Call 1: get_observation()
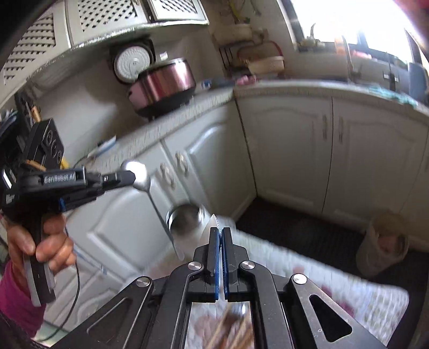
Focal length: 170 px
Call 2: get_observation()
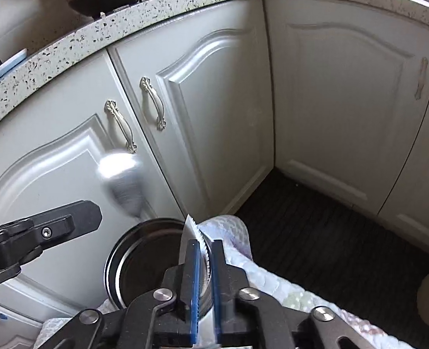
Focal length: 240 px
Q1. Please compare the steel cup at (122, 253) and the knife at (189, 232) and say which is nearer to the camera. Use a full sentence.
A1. In the comparison between the steel cup at (122, 253) and the knife at (189, 232), the closer to the camera is the knife.

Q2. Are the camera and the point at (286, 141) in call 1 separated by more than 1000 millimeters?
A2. no

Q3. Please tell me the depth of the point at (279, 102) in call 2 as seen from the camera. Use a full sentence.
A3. The point at (279, 102) in call 2 appears at a camera distance of 726 millimeters.

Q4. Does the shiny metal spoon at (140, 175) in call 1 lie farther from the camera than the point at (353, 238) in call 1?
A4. no

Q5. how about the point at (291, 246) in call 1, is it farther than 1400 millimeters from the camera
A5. no

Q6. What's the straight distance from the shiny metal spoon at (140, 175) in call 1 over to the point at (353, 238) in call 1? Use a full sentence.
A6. Going straight from the shiny metal spoon at (140, 175) in call 1 to the point at (353, 238) in call 1 covers 1038 millimeters.

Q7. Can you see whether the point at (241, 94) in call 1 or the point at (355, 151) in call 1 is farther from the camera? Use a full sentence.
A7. Ranking the point at (241, 94) in call 1 and the point at (355, 151) in call 1 by depth, the farther comes out as the point at (241, 94) in call 1.

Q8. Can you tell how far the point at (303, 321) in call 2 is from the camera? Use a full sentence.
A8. The depth of the point at (303, 321) in call 2 is 65 millimeters.

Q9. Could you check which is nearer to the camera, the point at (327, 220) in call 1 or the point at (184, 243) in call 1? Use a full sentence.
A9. Of the point at (327, 220) in call 1 and the point at (184, 243) in call 1, the shallower in depth is the point at (184, 243) in call 1.

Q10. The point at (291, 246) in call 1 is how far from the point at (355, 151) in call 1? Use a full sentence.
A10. From the point at (355, 151) in call 1 to the point at (291, 246) in call 1 it is 592 millimeters.

